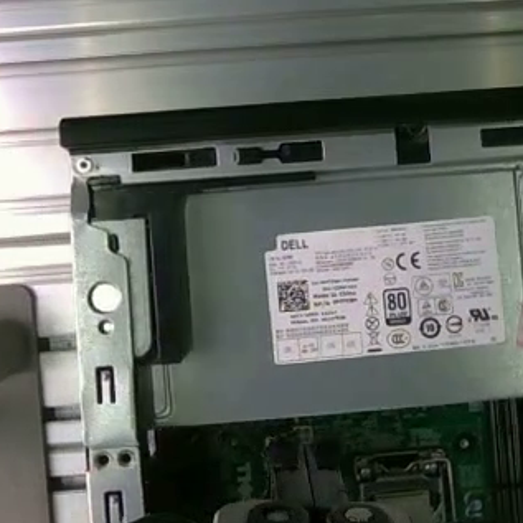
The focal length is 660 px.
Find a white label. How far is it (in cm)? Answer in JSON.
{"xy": [390, 289], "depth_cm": 21.6}
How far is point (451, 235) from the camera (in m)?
0.217
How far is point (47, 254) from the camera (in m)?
0.372
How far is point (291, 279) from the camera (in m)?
0.216
